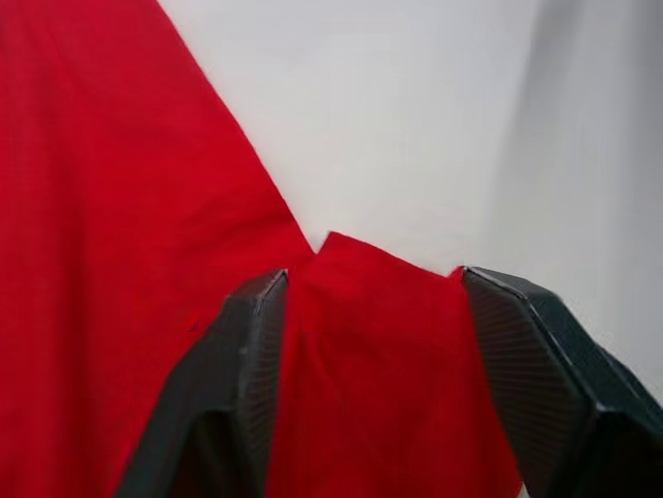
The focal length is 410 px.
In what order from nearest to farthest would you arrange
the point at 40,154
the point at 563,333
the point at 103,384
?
the point at 563,333 → the point at 103,384 → the point at 40,154

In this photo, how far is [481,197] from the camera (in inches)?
5.44

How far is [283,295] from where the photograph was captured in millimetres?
88

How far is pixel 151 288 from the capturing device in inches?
4.30

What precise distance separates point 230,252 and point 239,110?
5.5 centimetres

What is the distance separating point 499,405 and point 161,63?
0.161 meters

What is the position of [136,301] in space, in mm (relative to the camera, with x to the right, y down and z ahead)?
(-52, 14, 108)

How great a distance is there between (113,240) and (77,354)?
38 mm

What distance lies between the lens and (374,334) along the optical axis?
11.1 centimetres

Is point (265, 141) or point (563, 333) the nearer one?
point (563, 333)

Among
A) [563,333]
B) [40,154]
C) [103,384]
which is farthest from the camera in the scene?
[40,154]

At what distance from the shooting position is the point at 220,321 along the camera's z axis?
70 millimetres

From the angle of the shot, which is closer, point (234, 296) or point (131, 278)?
point (234, 296)

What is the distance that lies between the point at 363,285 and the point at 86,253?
84 millimetres

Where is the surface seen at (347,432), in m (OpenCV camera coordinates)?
(0.004, 0.043, 0.095)

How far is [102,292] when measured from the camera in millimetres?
111

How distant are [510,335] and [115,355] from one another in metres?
0.091

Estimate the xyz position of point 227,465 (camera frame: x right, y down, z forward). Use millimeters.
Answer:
(-16, 32, 61)

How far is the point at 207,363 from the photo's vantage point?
0.203 feet

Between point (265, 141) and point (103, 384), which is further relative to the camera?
point (265, 141)

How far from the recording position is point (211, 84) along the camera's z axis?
0.497 ft

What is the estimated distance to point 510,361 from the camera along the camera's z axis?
0.073 meters
